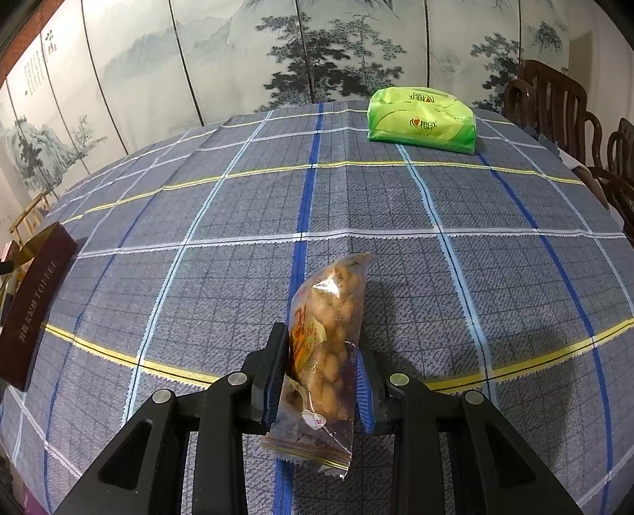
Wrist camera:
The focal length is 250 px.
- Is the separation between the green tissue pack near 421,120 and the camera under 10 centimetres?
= nope
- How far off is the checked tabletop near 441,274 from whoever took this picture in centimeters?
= 14.7
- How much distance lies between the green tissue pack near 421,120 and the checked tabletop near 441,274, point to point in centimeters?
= 19.9
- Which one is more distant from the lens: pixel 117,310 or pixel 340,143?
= pixel 340,143
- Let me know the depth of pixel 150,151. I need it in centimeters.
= 46.1
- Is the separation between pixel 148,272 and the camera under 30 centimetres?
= yep
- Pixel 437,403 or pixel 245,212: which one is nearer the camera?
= pixel 437,403
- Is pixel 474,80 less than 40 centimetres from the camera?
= nope
